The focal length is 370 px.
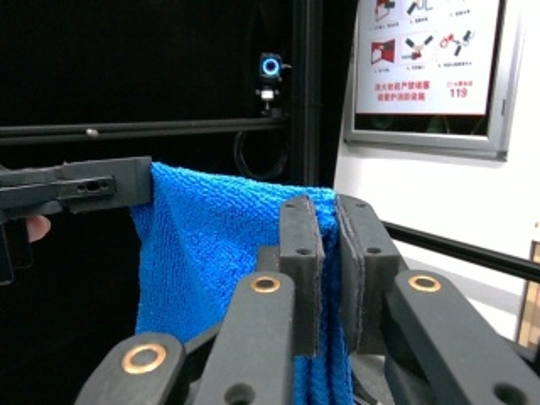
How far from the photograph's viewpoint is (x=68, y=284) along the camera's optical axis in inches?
46.07

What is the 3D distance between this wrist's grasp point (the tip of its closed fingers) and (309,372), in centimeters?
4.2

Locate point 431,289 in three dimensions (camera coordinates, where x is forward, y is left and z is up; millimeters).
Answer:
(67, -30, -16)

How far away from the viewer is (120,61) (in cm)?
103.4

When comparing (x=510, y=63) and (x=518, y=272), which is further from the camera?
(x=510, y=63)

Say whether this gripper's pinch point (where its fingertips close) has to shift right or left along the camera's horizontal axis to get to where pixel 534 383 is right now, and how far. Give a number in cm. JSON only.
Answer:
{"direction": "right", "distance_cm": 1.9}

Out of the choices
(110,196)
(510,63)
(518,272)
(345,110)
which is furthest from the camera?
(345,110)

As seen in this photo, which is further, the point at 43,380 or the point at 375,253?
the point at 43,380

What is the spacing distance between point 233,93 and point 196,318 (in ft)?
3.91

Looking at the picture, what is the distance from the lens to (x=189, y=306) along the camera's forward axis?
7.03 inches

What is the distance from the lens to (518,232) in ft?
3.57

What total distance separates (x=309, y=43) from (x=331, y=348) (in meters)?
1.29

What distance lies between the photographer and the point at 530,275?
32.65 inches

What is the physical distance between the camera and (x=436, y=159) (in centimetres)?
124.9

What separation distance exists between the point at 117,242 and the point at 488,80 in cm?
127.2

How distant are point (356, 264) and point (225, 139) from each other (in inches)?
50.75

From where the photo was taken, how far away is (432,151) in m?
1.26

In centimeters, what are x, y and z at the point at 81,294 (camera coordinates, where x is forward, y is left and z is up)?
(120.8, 60.4, -29.6)

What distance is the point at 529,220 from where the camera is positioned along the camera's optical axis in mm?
1064

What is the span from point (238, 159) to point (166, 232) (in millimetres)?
1194

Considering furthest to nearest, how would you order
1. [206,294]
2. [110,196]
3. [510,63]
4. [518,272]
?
[510,63] > [518,272] > [110,196] > [206,294]

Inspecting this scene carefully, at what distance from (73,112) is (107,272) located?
0.53m

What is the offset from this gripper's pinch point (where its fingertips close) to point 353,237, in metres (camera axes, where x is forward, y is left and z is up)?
(-0.025, -0.005, -0.002)

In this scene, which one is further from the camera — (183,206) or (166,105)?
(166,105)

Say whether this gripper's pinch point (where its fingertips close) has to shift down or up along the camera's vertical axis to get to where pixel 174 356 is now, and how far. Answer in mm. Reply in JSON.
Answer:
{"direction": "down", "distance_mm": 17}

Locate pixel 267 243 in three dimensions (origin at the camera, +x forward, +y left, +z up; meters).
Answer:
(0.128, 0.001, -0.014)

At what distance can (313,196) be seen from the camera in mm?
119
